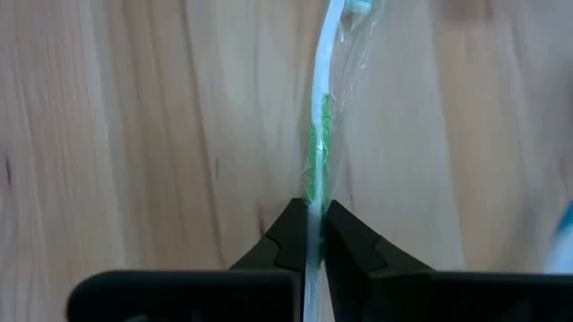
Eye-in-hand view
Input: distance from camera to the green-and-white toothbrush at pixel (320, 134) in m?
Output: 0.112
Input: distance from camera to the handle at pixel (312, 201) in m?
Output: 0.106
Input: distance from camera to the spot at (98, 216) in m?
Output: 0.102
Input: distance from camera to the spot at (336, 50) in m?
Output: 0.113
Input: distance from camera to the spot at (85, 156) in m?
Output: 0.102
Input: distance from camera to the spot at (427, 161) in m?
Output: 0.116
